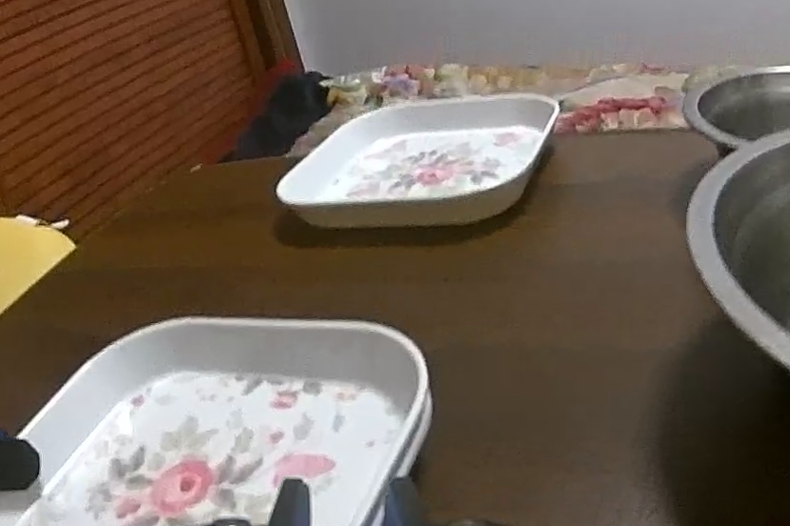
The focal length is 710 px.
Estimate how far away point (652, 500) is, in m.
0.183
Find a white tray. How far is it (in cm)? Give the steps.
Pixel: (425, 162)
Edges: (287, 174), (539, 154)
Apparent size = √((539 − 287)² + (174 − 154)²) = 253 px
Real size ≈ 14.9 cm
Depth = focal length × real size ÷ apparent size = 710 × 14.9 ÷ 253 = 41.8 cm
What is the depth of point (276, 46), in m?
1.391
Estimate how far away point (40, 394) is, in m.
0.328
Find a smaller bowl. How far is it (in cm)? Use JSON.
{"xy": [748, 107], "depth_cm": 31.5}
